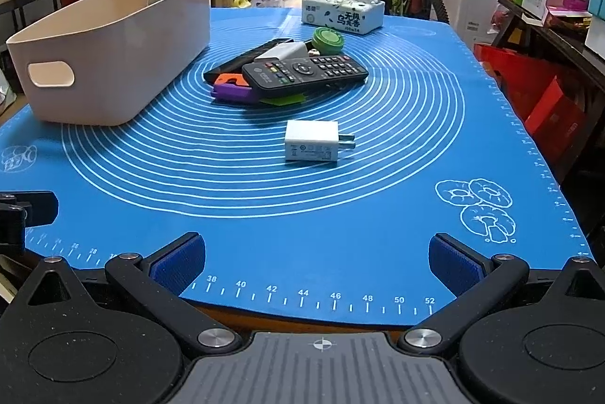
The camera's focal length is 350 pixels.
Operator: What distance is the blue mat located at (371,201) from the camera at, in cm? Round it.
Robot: 27
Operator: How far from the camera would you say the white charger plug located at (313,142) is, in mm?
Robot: 295
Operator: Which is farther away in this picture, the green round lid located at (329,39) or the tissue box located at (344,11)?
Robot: tissue box
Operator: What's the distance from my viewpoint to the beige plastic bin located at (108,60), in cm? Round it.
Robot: 29
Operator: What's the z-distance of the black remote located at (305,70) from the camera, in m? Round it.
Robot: 0.38
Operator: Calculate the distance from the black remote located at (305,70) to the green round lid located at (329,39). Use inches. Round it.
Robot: 6
